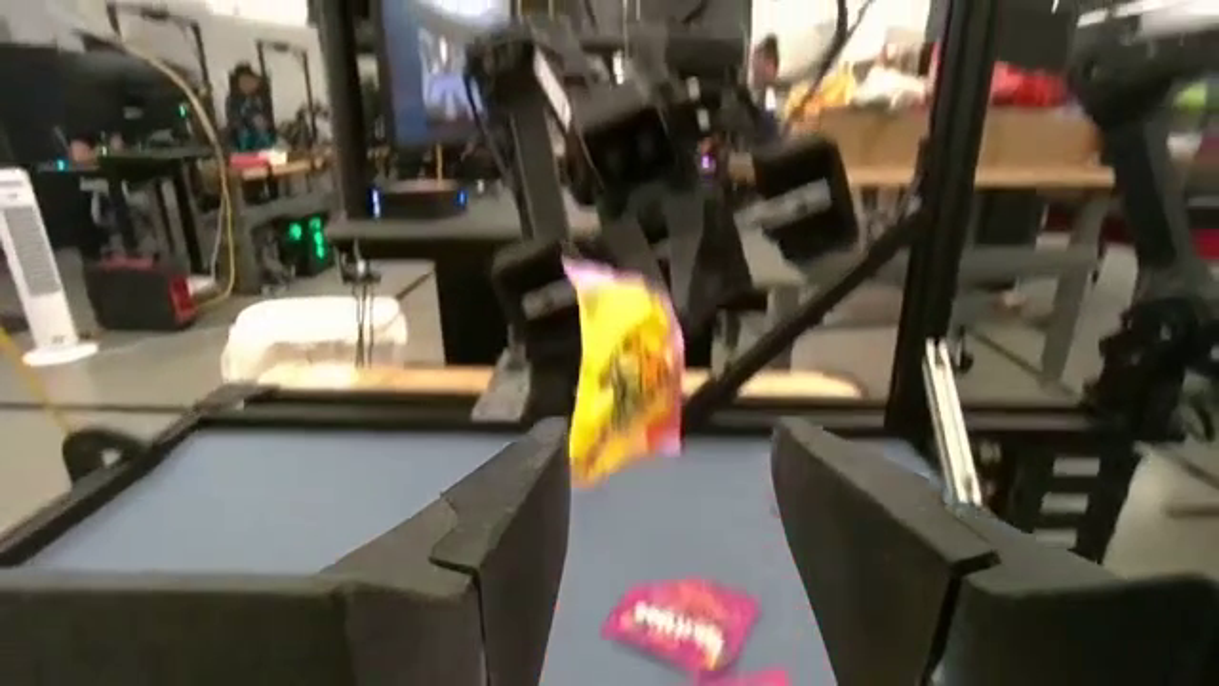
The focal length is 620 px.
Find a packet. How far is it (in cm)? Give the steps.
Position in the image: (682, 620)
Endpoints: (626, 595), (742, 644)
Size in the image = sqrt((742 - 626)^2 + (644 - 595)^2) = 126 px
True size: about 7.9 cm
Distance from the camera = focal length * true size / size in the image = 620 * 7.9 / 126 = 38.9 cm
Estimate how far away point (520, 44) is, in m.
0.545
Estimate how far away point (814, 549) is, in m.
0.089
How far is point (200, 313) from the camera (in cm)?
375.5
